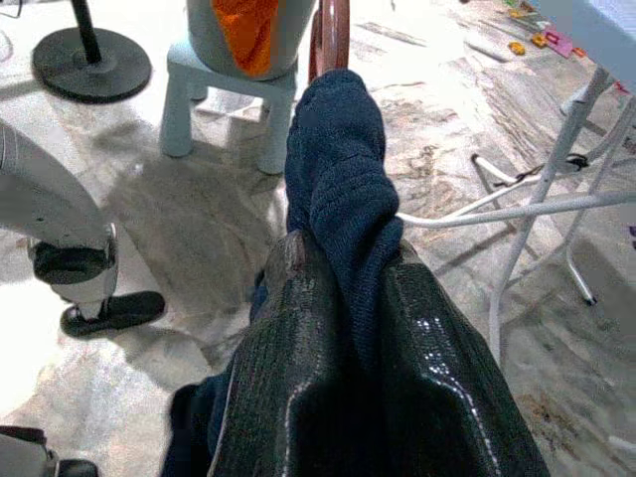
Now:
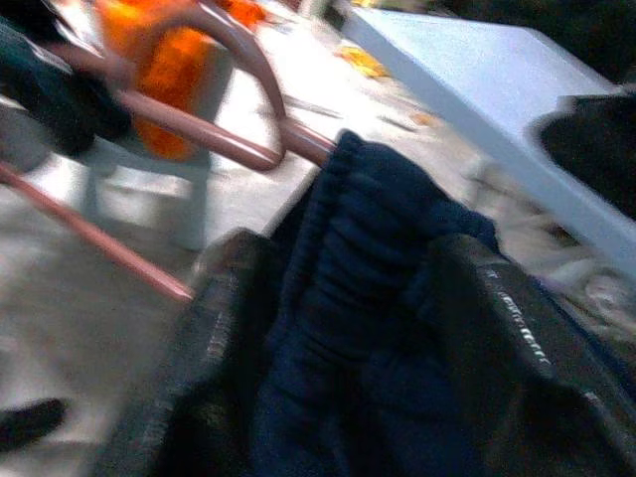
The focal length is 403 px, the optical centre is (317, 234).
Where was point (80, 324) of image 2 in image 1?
[174, 233]
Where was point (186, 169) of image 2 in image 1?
[270, 90]
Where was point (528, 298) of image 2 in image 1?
on the gripper
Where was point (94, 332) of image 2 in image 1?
[186, 241]
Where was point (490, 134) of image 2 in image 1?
[610, 33]
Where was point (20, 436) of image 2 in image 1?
[130, 320]
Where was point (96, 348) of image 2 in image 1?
[187, 255]
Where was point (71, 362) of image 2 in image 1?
[166, 265]
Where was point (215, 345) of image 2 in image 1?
on the gripper
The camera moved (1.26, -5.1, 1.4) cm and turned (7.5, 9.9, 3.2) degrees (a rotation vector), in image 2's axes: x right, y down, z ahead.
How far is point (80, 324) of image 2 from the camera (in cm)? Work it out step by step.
Same point in image 1: (174, 233)
Lens distortion: small
Corrected for the turn = (174, 233) rotated by (-7.5, -9.9, -3.2) degrees = (89, 299)
Disparity in y = 299 - 324 = -25 px
Pixels from centre = 299 - 234 = 65 px
Depth = (focal length · move down - pixels from centre · move ahead) / disparity = (403 · (-5.1) - 65 · 1.4) / (-25) = (-2055.3 - 91) / (-25) = -2146.3 / (-25) = 85.9 cm
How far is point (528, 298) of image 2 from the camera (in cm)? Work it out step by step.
Same point in image 1: it moves with the camera, so can't triangulate
Depth by eye ≈ 6.8 cm
